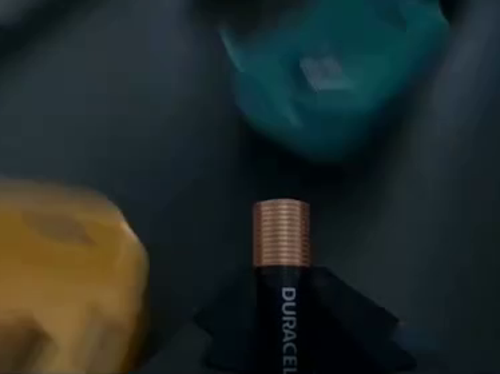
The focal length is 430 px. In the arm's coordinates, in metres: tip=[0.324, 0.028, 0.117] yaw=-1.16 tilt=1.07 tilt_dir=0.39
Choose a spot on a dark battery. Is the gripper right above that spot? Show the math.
Dark battery: at (284, 279)
Spot straight below the gripper: (278, 285)
Error right in the picture ≈ 0.000 m
Error up in the picture ≈ -0.004 m
Picture right, in the arm's axes = (cos(yaw), sin(yaw)) = (cos(-1.16), sin(-1.16)) = (0.399, -0.917)
Picture up, in the arm's axes = (-sin(yaw), cos(yaw)) = (0.917, 0.399)
Move = error right · picture right + error up · picture up = 0.000 · (0.399, -0.917) + (-0.004) · (0.917, 0.399) = (-0.004, -0.002) m
Target = tip + move = (0.324, 0.028) + (-0.004, -0.002) = (0.320, 0.026) m
Length of the move = √((-0.004)² + (-0.002)²) = 0.004 m
Lined up (within 0.02 m)? 0.004 < 0.02, so yes
